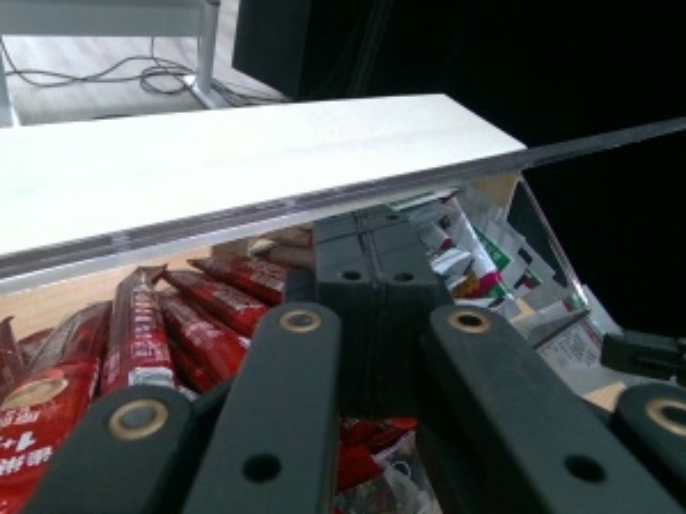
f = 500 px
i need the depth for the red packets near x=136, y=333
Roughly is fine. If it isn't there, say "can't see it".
16 centimetres
